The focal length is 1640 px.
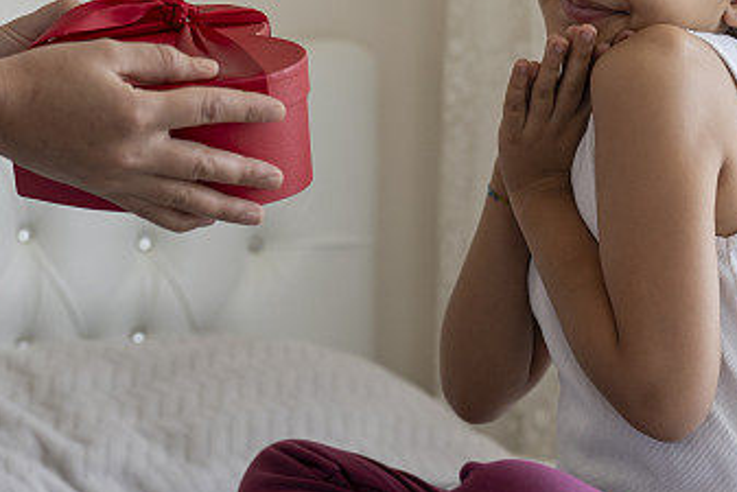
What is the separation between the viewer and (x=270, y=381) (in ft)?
7.29

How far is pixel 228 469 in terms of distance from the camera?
2.06 meters

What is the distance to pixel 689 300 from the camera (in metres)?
1.21

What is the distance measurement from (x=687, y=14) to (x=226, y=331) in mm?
1287

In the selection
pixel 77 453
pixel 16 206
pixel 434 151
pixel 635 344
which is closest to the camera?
pixel 635 344

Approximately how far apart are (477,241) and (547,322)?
0.43 ft

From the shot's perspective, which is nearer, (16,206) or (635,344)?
(635,344)

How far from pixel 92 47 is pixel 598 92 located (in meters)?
0.39

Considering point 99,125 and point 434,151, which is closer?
point 99,125

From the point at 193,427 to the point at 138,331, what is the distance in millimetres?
421

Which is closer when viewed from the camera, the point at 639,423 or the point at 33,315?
the point at 639,423

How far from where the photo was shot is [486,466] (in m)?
1.10

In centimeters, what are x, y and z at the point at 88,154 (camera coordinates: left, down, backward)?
(20, -7, -123)

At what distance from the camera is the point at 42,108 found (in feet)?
4.05

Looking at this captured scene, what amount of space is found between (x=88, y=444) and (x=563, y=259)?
88cm

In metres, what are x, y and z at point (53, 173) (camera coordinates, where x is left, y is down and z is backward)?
(0.24, -0.06, -1.27)

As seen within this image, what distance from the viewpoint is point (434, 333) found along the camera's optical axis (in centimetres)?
295

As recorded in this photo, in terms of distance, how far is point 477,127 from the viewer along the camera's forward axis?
2810 millimetres

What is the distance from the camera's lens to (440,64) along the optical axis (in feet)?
9.66

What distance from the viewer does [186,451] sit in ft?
6.76

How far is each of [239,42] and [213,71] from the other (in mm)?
74

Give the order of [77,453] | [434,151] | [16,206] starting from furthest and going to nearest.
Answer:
[434,151], [16,206], [77,453]

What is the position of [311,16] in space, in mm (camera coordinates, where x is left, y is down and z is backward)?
(95, -387, -2777)
